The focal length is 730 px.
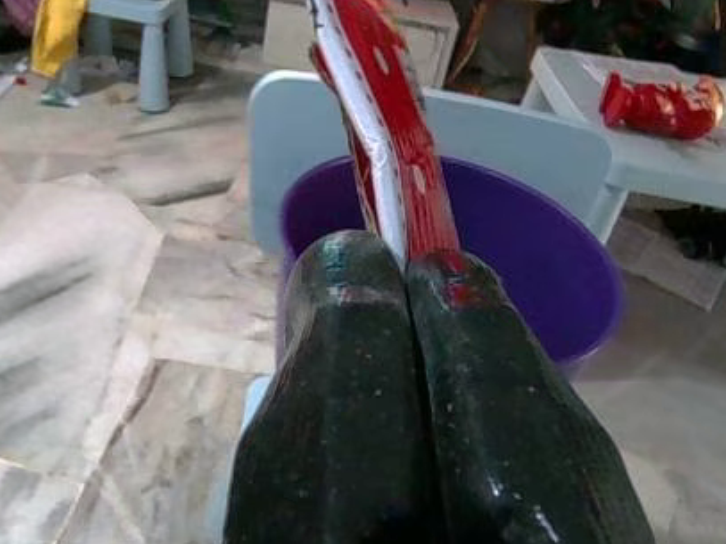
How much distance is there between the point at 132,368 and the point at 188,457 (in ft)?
0.645

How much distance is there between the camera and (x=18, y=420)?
105.7 cm

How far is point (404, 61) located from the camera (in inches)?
4.70

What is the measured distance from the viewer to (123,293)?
130.7 centimetres

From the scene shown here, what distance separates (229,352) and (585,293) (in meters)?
0.768

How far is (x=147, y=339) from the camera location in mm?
1229

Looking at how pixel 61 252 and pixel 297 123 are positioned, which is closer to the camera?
pixel 297 123

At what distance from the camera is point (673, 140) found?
118.7cm

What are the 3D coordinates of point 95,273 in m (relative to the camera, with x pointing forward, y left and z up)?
(1.331, 0.498, -0.001)

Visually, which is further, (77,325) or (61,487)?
(77,325)

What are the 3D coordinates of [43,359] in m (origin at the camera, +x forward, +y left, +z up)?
(1.152, 0.510, -0.138)

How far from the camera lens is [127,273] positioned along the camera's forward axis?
4.422ft

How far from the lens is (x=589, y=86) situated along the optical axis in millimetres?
1320

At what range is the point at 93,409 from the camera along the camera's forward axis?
1.099 metres

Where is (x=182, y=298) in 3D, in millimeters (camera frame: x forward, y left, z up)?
(1324, 332, -47)

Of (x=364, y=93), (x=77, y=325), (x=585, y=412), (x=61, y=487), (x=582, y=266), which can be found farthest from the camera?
(x=77, y=325)

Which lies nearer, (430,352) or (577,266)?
(430,352)

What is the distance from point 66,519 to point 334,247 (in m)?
1.005

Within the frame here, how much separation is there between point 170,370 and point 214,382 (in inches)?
3.00

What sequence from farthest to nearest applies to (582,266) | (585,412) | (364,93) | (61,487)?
1. (61,487)
2. (582,266)
3. (364,93)
4. (585,412)

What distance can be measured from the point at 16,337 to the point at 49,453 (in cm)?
24.5

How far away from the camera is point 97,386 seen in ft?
3.715

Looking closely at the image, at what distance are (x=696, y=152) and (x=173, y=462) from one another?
943 mm
